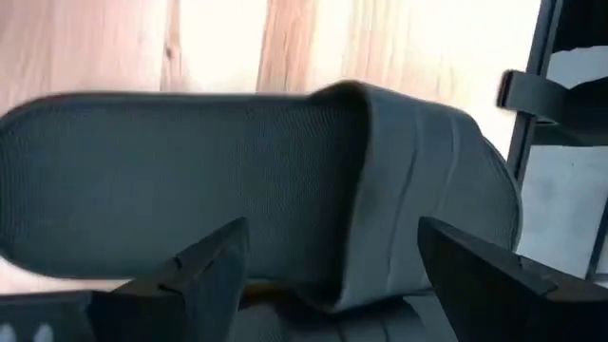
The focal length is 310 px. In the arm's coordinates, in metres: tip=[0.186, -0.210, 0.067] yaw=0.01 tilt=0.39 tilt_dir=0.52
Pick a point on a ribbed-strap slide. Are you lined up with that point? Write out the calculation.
Ribbed-strap slide: at (286, 191)
Where the gripper would land: (289, 193)
Error right in the picture ≈ -0.001 m
Error up in the picture ≈ 0.002 m
Picture right, in the arm's axes = (cos(yaw), sin(yaw)) = (cos(0.01), sin(0.01)) = (1.000, 0.010)
Picture up, in the arm's axes = (-sin(yaw), cos(yaw)) = (-0.010, 1.000)
Move = error right * picture right + error up * picture up = -0.001 * (1.000, 0.010) + 0.002 * (-0.010, 1.000) = (-0.001, 0.002) m
New position = tip + move = (0.186, -0.210) + (-0.001, 0.002) = (0.185, -0.208) m
Distance to move = sqrt((-0.001)^2 + 0.002^2) = 0.002 m
Lined up (within 0.02 m)? 0.002 < 0.02, so yes
